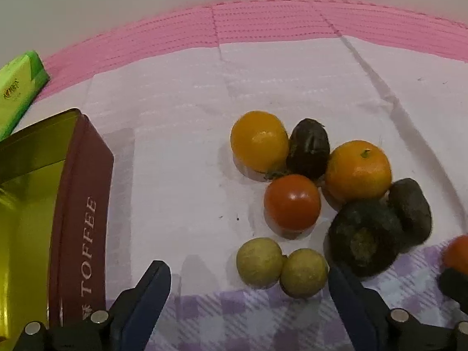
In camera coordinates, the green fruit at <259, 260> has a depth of twelve centimetres.
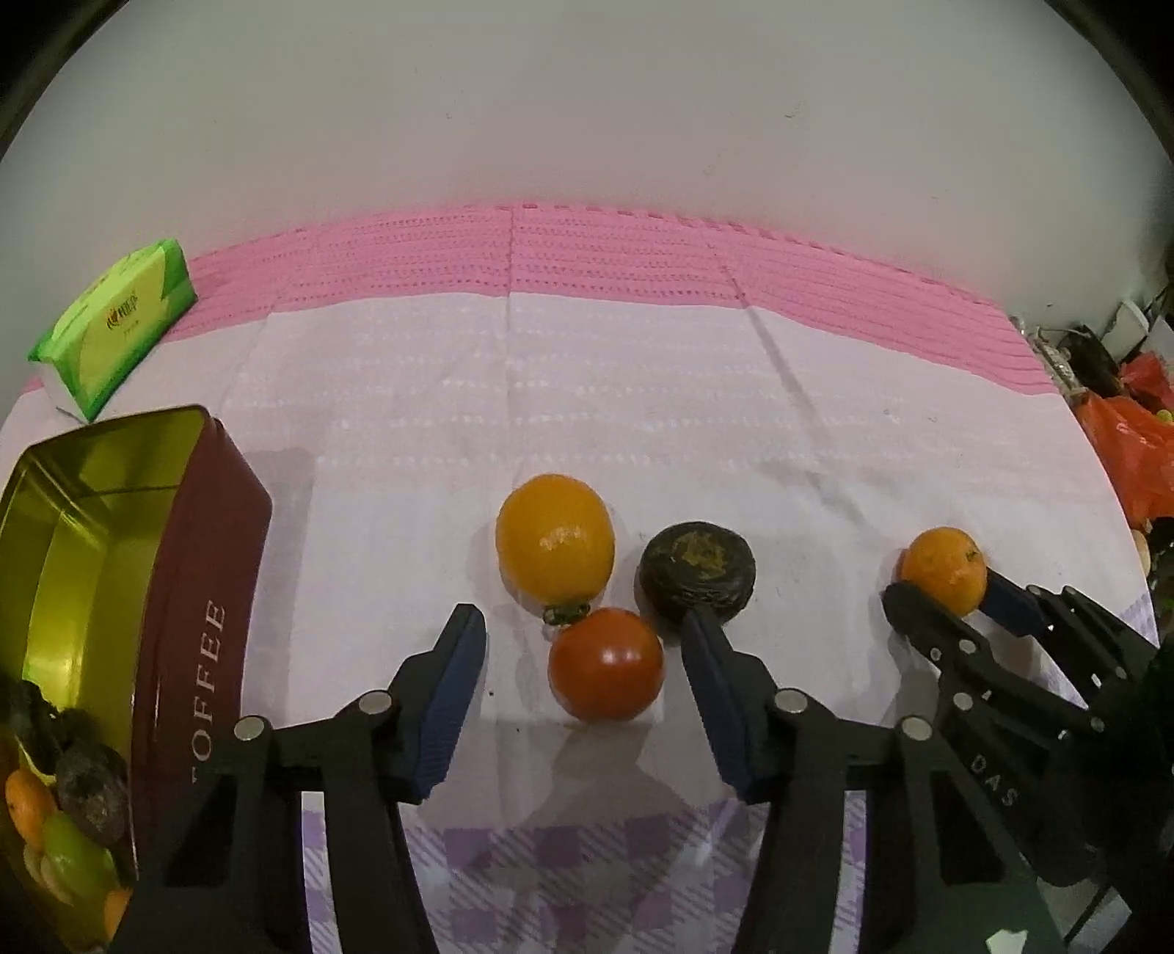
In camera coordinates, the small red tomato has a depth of eleven centimetres.
